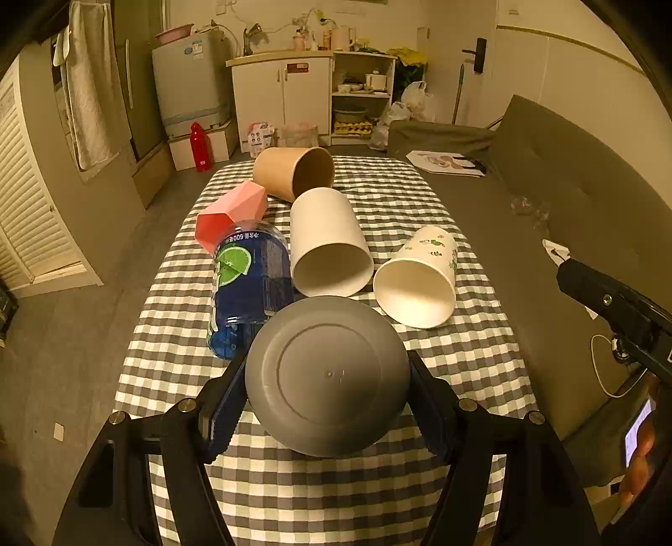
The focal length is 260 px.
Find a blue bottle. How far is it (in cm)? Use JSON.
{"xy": [253, 279], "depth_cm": 17.8}
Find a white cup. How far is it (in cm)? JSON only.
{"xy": [332, 262], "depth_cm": 24.5}
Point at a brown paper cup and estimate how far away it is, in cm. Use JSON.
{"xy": [288, 171], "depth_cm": 28.9}
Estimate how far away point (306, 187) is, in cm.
35.8
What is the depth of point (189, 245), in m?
0.297
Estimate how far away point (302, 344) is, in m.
0.093
